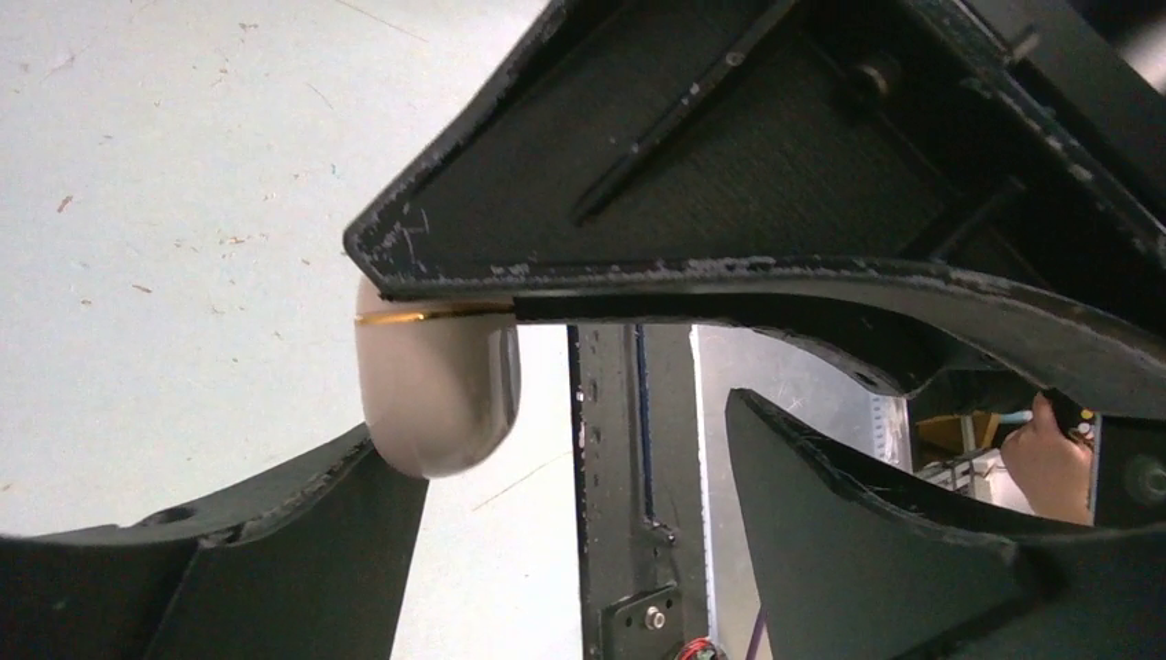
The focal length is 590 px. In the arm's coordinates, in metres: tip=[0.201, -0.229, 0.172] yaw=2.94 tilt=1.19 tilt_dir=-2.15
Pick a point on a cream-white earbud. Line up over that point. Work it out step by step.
Cream-white earbud: pixel (435, 344)
Spot straight below the gripper: (580, 406)
Offset right in the picture: about -0.055 m
Offset up in the picture: about 0.008 m
Picture right, in the arm's axes = (cos(yaw), sin(yaw)) = (cos(2.94), sin(2.94)) = (-0.980, 0.200)
Picture up, in the arm's axes = (-sin(yaw), cos(yaw)) = (-0.200, -0.980)
Move = offset right * picture right + offset up * picture up = -0.055 * (-0.980, 0.200) + 0.008 * (-0.200, -0.980) = (0.052, -0.019) m
New position = tip + move = (0.201, -0.229) + (0.052, -0.019) = (0.253, -0.248) m
Distance to move = sqrt(0.052^2 + (-0.019)^2) = 0.055 m
Lined up before the move (within 0.02 m)? 0.055 >= 0.02, so no
